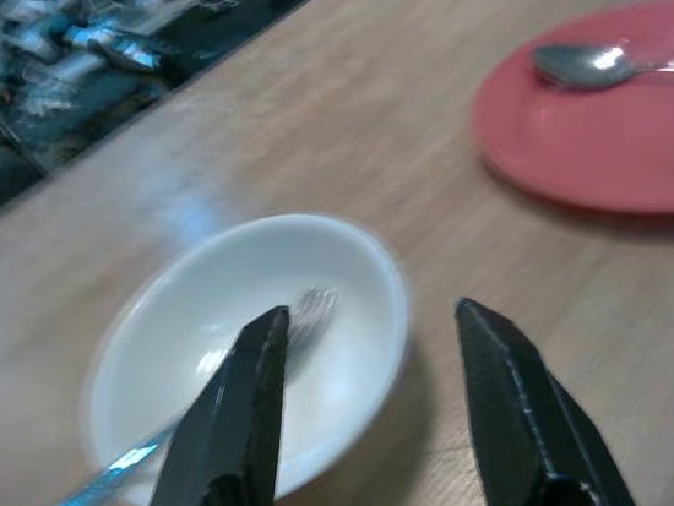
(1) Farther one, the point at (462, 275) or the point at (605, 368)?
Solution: the point at (462, 275)
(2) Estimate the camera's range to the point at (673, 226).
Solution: 0.229 m
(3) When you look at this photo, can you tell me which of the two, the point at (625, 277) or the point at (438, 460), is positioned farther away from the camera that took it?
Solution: the point at (625, 277)
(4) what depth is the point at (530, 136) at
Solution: 0.292 m
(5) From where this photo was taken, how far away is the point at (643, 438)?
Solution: 0.171 m
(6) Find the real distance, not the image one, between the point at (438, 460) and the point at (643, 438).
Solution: 0.069 m
